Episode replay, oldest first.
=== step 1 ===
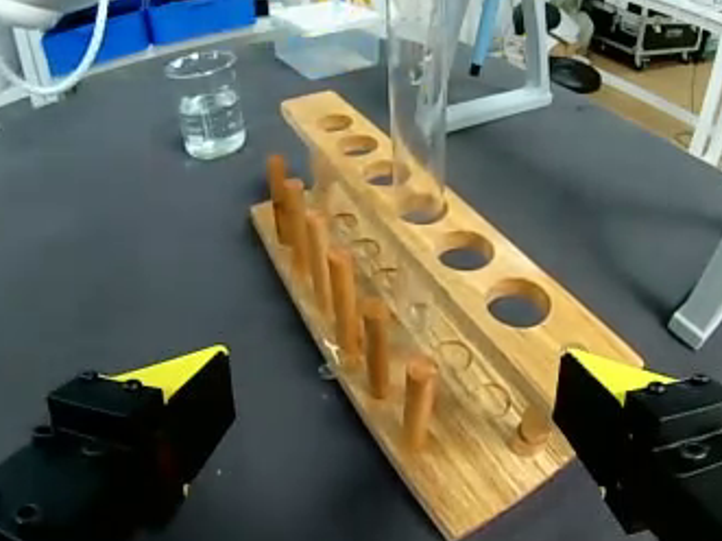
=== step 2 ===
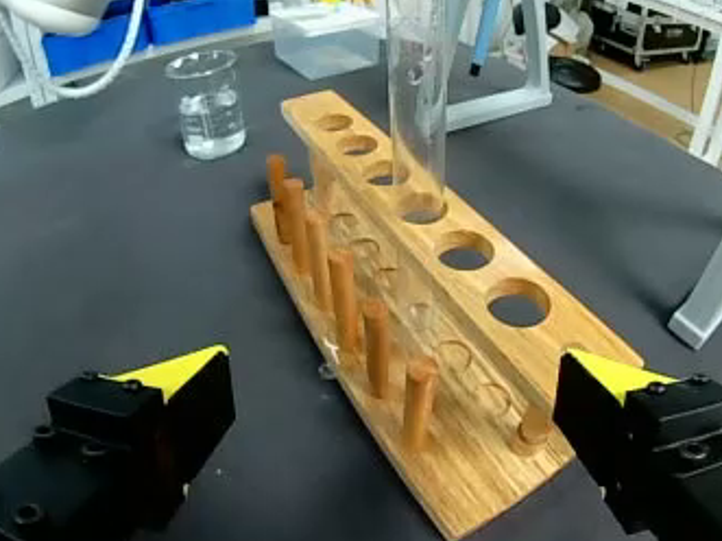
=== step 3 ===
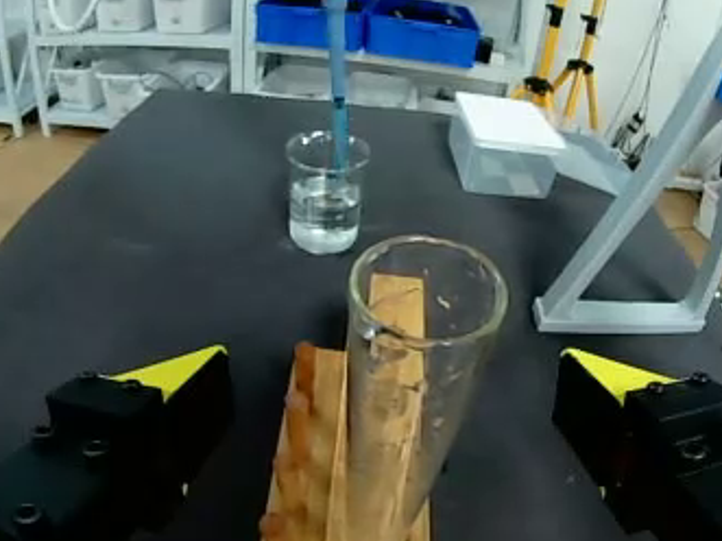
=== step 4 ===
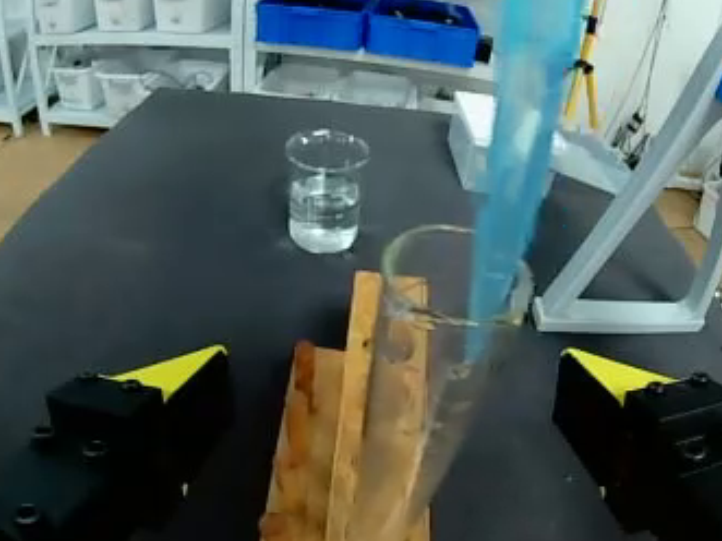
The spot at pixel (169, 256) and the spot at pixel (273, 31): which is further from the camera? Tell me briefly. I think the spot at pixel (273, 31).
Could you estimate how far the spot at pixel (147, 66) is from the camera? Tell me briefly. Close to 1934 millimetres.
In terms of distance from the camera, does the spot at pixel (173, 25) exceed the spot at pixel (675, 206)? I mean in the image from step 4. no
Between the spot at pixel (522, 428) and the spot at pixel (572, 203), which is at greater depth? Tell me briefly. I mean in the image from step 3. The spot at pixel (572, 203) lies farther out.
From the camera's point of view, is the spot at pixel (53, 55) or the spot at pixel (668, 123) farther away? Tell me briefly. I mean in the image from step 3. The farther one is the spot at pixel (53, 55).
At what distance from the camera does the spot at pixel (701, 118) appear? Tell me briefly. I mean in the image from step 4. Roughly 205 millimetres.
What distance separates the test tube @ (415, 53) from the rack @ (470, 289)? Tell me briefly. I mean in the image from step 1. It comes to 80 millimetres.
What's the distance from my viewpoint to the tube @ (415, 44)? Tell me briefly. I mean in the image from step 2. It's 133 millimetres away.
